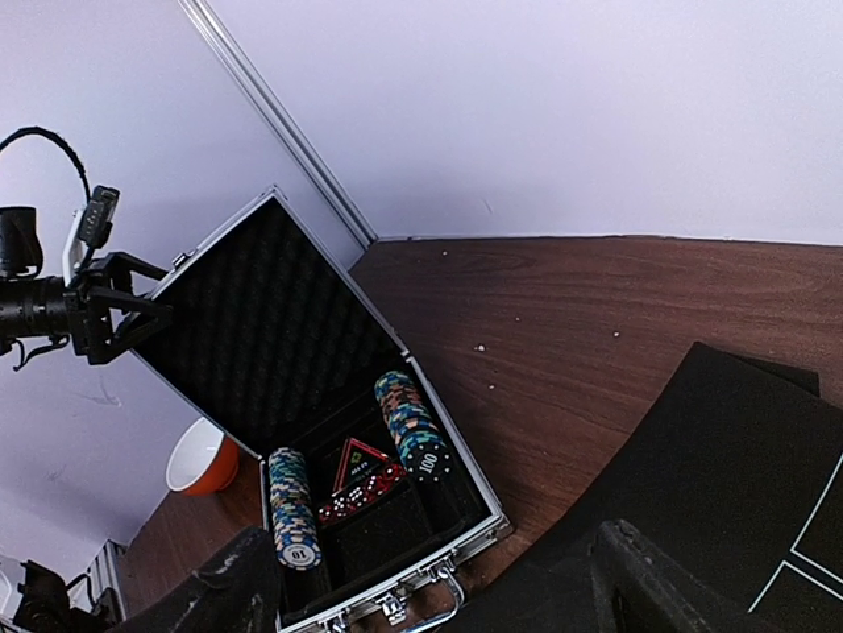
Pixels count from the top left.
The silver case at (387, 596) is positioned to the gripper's left.
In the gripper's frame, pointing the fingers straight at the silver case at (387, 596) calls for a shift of 30 mm to the left and 202 mm down.
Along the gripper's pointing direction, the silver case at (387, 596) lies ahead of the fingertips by 107 mm.
